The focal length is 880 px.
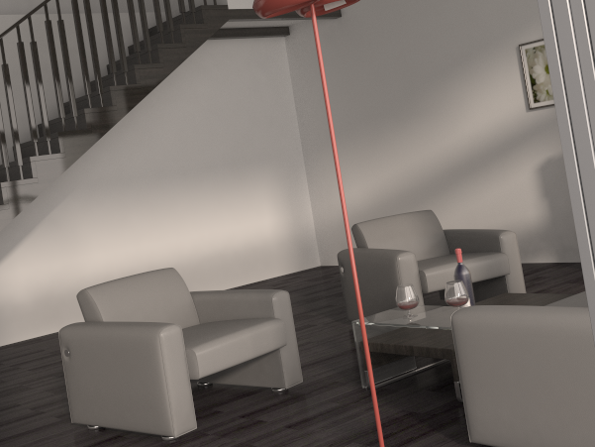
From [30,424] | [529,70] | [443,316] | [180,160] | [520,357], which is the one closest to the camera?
[520,357]

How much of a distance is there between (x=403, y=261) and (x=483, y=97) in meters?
3.05

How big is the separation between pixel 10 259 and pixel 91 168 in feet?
3.88

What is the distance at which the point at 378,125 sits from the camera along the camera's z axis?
30.1 ft

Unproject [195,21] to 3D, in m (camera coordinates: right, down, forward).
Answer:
(-0.96, -1.90, 8.12)

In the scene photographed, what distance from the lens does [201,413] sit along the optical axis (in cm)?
457

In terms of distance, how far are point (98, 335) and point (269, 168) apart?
5654 mm

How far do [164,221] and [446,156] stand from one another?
2.88 m

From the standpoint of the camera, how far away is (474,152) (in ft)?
27.2

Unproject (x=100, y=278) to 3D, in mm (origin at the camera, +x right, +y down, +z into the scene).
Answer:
(-1906, 527, 8452)

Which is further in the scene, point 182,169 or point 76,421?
point 182,169

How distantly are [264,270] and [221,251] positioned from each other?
0.62m

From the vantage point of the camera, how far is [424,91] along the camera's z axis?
28.3 ft

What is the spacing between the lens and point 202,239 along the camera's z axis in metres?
9.23

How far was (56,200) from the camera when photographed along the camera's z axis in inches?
323

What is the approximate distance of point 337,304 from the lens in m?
7.34

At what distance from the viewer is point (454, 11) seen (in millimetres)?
8183

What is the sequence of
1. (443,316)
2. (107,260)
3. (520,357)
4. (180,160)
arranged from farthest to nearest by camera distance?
(180,160) > (107,260) > (443,316) > (520,357)

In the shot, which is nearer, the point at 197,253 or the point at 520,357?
the point at 520,357

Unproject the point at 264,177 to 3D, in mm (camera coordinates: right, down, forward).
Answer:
(-366, -510, 9792)

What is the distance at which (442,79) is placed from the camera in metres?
8.44

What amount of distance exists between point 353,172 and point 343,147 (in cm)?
31
